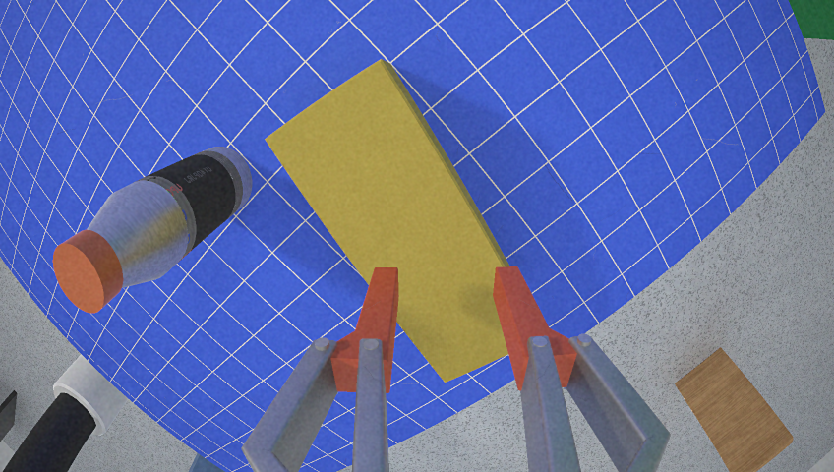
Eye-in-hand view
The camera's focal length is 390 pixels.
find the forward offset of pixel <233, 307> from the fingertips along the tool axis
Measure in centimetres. around 8.0 centimeters
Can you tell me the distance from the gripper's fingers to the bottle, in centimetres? around 12.8 centimeters
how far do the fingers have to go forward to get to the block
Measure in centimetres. around 2.5 centimeters
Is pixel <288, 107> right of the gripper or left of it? left
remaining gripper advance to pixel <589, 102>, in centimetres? around 8.6 centimeters
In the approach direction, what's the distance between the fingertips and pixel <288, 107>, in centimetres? around 8.4 centimeters
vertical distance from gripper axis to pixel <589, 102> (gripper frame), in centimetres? 7.2 centimeters up
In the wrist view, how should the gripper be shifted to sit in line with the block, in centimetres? 2.0 centimeters to the left and 2.1 centimeters up
